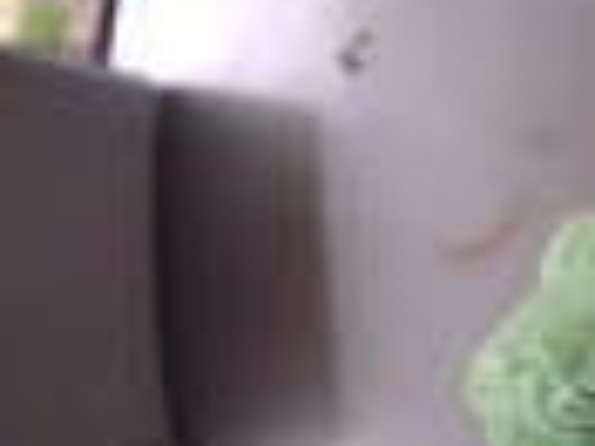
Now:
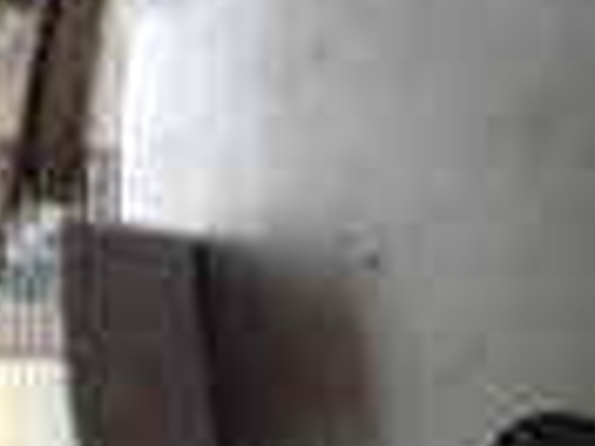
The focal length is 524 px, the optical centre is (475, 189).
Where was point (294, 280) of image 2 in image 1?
[262, 127]
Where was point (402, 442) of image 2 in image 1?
[392, 400]
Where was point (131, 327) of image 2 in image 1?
[52, 197]
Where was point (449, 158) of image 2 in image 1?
out of view
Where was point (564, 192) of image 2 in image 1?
out of view
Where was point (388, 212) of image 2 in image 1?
out of view
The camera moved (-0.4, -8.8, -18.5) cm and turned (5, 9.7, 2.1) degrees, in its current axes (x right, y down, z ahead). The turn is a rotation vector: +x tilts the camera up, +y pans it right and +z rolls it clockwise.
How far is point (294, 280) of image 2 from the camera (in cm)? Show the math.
In image 1: (262, 127)
Lens distortion: too large to triangulate
Estimated depth ≈ 42.8 cm
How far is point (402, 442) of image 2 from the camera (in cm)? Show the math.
In image 1: (392, 400)
Lens distortion: too large to triangulate
Estimated depth ≈ 35.3 cm
